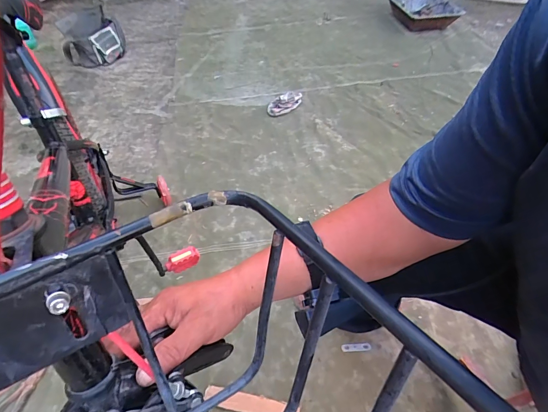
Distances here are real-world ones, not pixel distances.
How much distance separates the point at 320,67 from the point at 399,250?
1.521 meters

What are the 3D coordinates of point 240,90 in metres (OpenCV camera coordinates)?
(-0.165, -0.564, 1.593)

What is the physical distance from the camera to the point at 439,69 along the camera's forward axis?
1.605 meters

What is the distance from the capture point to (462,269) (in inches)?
15.77

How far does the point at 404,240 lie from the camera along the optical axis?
345 millimetres

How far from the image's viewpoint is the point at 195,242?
3.304 feet

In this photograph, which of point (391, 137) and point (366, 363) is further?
point (391, 137)

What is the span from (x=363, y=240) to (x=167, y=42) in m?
2.134

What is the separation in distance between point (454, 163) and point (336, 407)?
630mm

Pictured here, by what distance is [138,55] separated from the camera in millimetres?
1904

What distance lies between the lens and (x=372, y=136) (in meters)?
1.319

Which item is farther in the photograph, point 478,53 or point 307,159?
point 478,53

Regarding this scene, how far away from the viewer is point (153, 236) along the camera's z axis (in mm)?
1076

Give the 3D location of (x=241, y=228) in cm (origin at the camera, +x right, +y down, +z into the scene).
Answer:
(-10.4, 7.1, 103.6)

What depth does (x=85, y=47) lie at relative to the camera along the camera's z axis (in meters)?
1.824

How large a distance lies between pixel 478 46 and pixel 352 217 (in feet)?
6.100

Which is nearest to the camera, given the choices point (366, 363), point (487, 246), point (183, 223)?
point (487, 246)

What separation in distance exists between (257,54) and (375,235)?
1.722 metres

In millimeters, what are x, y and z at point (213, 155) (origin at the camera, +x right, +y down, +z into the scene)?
(-238, -199, 1280)

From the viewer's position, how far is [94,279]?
162 mm

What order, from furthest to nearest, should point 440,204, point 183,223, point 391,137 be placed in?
1. point 391,137
2. point 183,223
3. point 440,204

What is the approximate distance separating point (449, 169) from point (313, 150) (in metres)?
1.008
